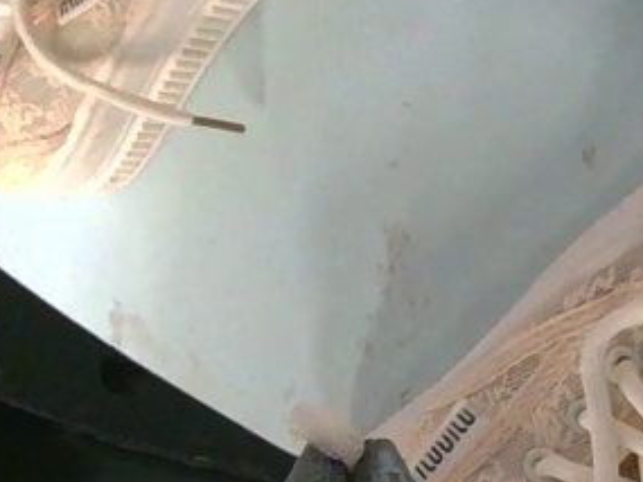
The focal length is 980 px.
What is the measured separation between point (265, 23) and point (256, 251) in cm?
7.8

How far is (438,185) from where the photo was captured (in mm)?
294

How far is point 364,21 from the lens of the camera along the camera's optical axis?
0.979 ft

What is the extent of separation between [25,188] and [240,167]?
7.6 cm

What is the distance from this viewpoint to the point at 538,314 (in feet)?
0.762

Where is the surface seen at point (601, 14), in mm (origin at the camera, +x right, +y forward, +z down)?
(72, 252, -57)

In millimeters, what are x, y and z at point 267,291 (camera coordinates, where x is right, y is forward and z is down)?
(-19, 351, 19)

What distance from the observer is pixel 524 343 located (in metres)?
0.232

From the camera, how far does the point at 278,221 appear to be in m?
0.340

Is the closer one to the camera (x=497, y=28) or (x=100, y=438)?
(x=100, y=438)

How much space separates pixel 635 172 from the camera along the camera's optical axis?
255 millimetres

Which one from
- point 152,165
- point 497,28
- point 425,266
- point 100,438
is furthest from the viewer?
point 152,165

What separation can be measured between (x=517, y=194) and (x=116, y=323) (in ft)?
0.658

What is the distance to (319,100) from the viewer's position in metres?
0.316

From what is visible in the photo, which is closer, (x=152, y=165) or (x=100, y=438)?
(x=100, y=438)

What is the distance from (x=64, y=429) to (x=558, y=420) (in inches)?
4.56

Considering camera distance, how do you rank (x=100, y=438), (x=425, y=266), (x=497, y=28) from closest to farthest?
(x=100, y=438) → (x=497, y=28) → (x=425, y=266)

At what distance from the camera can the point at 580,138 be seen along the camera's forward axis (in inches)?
10.34

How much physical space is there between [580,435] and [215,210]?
178mm

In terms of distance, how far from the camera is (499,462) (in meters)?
0.230

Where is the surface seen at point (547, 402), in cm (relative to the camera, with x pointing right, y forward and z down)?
(5.4, 22.6, 3.8)

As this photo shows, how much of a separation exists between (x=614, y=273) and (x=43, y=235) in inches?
11.13
